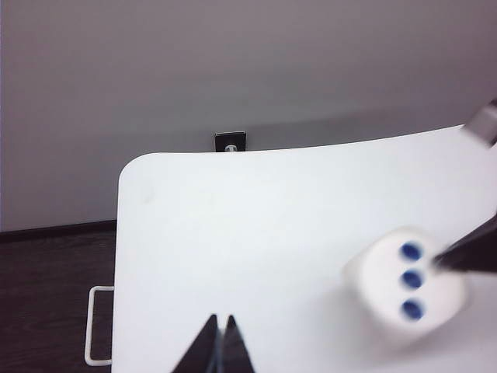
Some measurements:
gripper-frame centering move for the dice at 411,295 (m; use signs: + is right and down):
[+0.130, +0.128]
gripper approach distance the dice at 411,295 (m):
0.137
